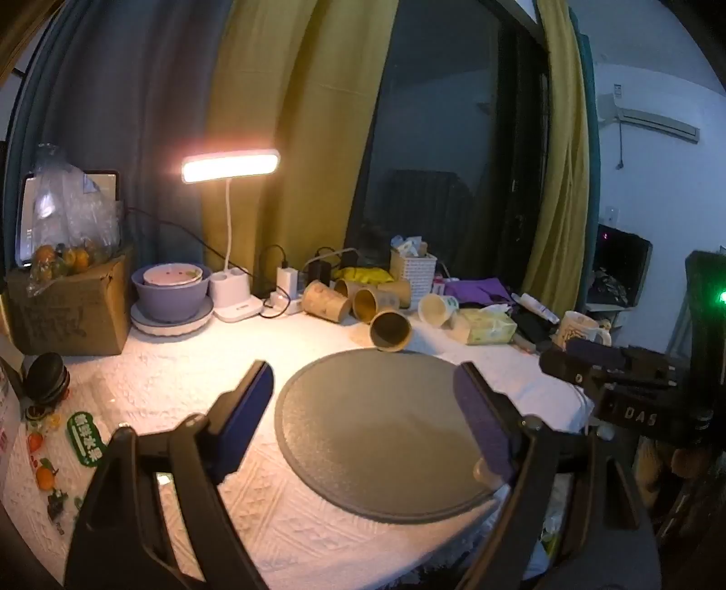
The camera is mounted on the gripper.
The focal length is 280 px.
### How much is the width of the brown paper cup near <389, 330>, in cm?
7.4 cm

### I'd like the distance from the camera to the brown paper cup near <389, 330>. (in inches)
19.0 in

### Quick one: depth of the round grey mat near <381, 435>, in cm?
29.0 cm

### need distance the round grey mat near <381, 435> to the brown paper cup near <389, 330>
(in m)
0.219 m

